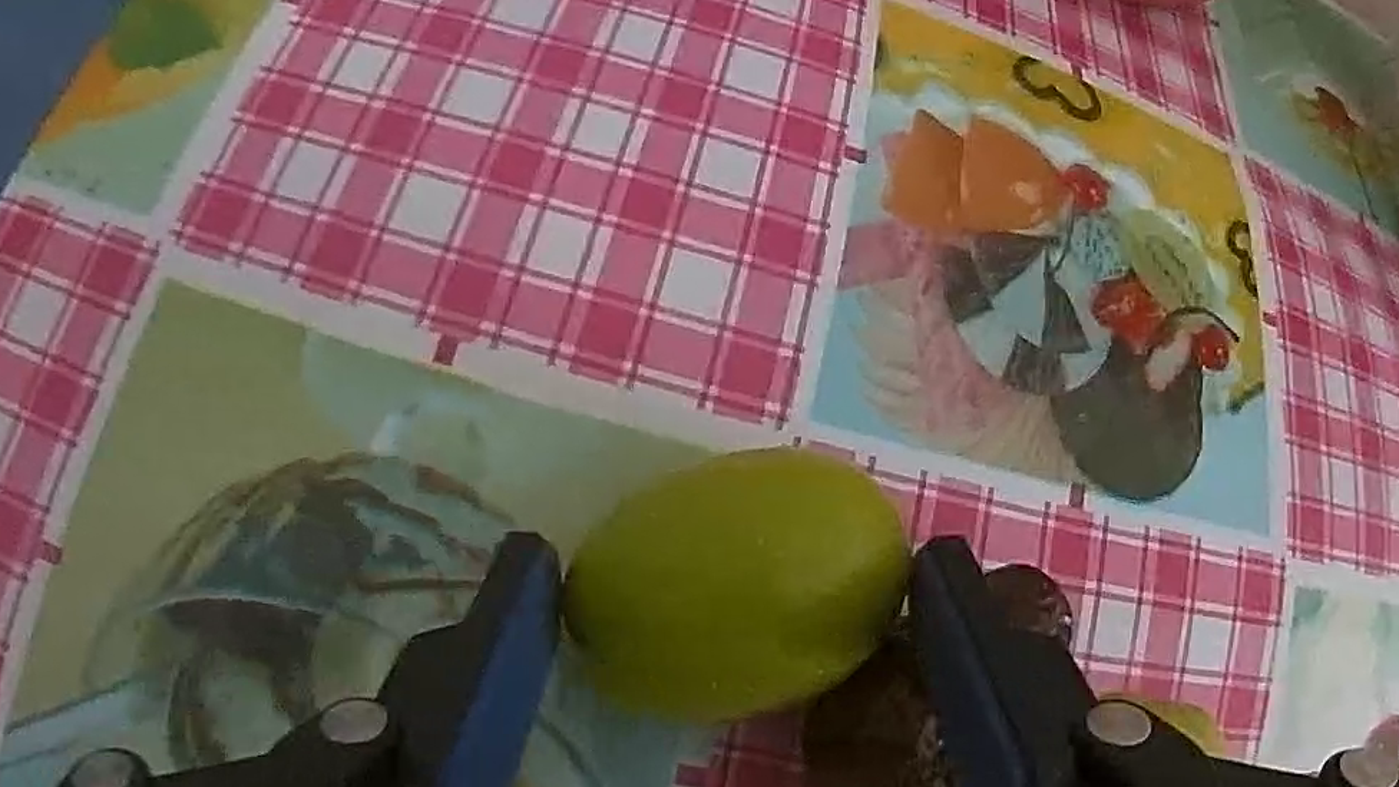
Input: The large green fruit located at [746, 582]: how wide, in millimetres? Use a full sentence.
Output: The large green fruit located at [746, 582] is roughly 48 millimetres across.
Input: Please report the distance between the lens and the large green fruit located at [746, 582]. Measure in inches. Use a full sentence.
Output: Seen from the camera, the large green fruit located at [746, 582] lies at a depth of 4.3 inches.
